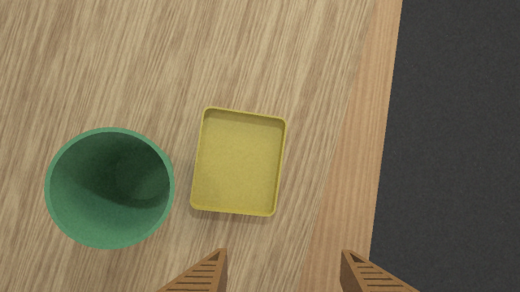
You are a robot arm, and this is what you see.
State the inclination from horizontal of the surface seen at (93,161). 83 degrees
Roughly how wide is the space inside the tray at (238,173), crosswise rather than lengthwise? 3 inches
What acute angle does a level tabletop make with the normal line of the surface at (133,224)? 7 degrees
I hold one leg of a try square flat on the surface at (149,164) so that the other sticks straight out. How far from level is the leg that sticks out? 90 degrees
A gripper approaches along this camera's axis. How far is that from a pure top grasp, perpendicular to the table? 9 degrees
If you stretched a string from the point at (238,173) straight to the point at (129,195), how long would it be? 4 inches
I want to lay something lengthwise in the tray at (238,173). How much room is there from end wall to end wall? 4 inches
